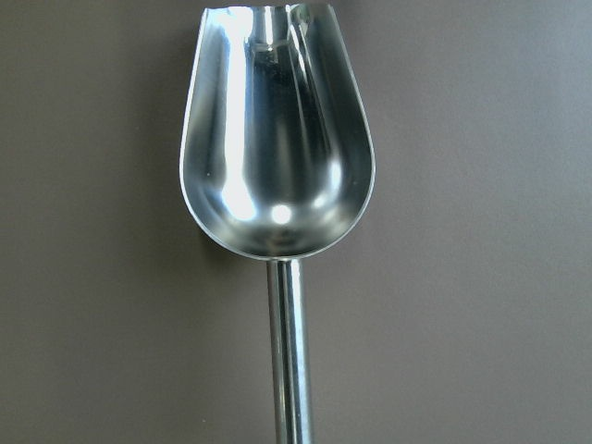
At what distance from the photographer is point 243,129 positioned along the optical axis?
23.4 centimetres

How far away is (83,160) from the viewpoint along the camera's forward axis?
0.25 meters

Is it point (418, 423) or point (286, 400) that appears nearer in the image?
point (286, 400)

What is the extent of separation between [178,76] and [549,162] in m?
0.23

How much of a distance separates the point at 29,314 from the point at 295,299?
0.537ft

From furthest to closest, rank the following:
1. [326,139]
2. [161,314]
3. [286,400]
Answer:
[161,314]
[326,139]
[286,400]

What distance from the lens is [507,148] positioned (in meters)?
0.26

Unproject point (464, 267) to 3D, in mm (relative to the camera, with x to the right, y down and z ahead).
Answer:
(102, 29, 259)

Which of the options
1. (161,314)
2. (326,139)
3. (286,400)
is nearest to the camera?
(286,400)

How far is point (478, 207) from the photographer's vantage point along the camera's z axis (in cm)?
25.8

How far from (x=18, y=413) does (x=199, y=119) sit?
20.6cm

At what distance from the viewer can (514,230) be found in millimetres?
259

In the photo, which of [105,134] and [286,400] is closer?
[286,400]

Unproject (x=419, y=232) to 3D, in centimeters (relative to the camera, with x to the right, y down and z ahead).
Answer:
(7.4, 0.7, 25.8)

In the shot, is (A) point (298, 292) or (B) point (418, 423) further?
(B) point (418, 423)

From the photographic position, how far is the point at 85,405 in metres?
0.26

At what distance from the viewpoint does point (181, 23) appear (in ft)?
0.81

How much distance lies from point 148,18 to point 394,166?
16.6 centimetres

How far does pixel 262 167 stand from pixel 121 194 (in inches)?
3.40

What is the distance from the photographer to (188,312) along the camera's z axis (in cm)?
25.5

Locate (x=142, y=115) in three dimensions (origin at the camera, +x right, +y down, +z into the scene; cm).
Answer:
(-9.0, -6.1, 24.8)

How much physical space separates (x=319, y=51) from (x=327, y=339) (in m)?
0.17

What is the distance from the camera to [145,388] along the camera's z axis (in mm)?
256
